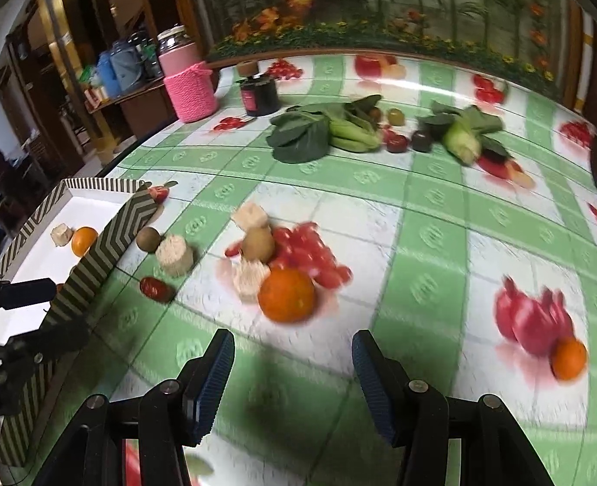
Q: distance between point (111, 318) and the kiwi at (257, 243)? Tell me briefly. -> The 3D distance between point (111, 318) and the kiwi at (257, 243) comes to 13.7 centimetres.
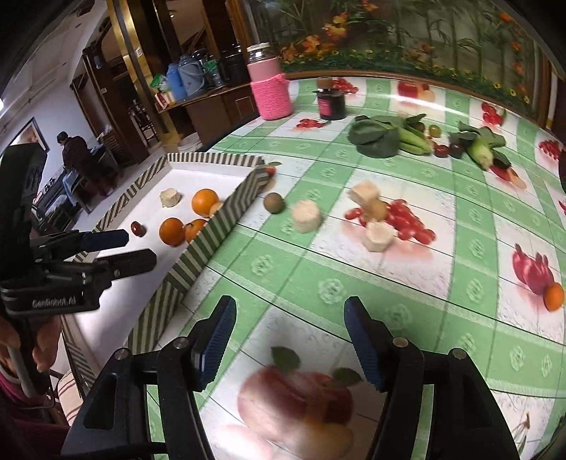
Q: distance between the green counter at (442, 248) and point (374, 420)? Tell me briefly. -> The 3D distance between the green counter at (442, 248) and point (374, 420) comes to 15.9 centimetres.
